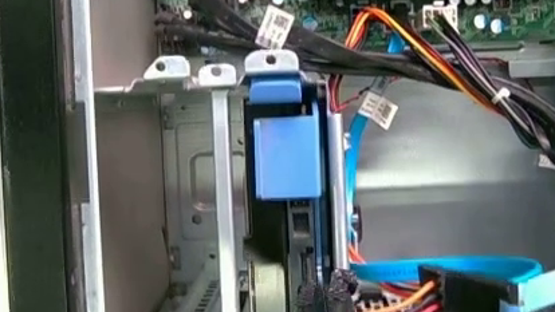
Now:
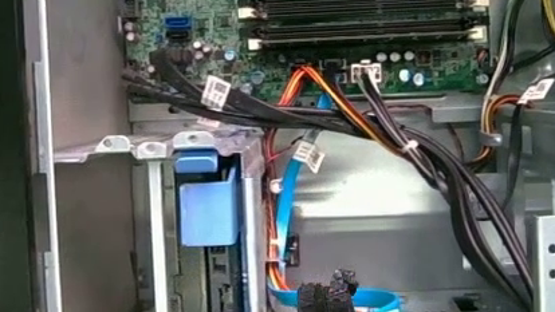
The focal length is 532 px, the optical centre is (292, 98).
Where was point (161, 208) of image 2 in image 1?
[228, 150]
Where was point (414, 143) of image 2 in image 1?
[506, 92]
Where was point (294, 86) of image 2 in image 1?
[359, 29]
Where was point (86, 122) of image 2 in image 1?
[117, 63]
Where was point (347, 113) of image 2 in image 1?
[426, 57]
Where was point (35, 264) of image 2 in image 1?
[70, 219]
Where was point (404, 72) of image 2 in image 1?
[479, 18]
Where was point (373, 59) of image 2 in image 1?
[446, 1]
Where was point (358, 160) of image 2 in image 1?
[422, 122]
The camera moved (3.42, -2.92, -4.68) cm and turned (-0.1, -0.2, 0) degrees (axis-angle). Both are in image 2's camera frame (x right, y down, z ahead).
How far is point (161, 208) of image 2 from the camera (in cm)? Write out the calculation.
Same point in image 1: (228, 150)
Lens distortion: small
Corrected for the turn = (228, 150) rotated by (0.1, 0.2, 0) degrees = (230, 149)
Disparity in x = 230 - 161 = 69 px
Pixels from centre = 230 - 292 = -62 px
Depth = (focal length * move right - pixels from centre * move ahead) / disparity = (532 * 3.42 - (-62) * (-4.68)) / 69 = (1819.44 - 290.16) / 69 = 1529.28 / 69 = 22.2 cm
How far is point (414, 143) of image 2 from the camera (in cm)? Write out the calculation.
Same point in image 1: (506, 92)
Lens distortion: small
Corrected for the turn = (506, 92) rotated by (0.1, 0.2, 0) degrees = (508, 91)
Disparity in x = 508 - 414 = 94 px
Pixels from centre = 508 - 292 = 216 px
Depth = (focal length * move right - pixels from centre * move ahead) / disparity = (532 * 3.42 - 216 * (-4.68)) / 94 = (1819.44 - (-1010.88)) / 94 = 2830.32 / 94 = 30.1 cm
